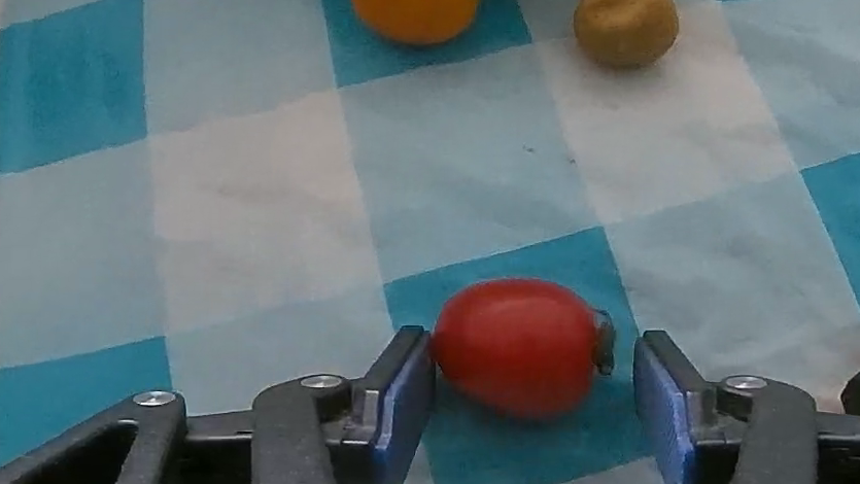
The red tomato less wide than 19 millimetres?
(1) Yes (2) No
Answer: 2
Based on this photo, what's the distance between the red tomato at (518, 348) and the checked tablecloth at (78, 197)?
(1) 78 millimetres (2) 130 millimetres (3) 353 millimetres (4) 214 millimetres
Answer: 2
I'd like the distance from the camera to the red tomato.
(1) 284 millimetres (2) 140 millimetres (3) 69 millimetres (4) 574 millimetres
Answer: 2
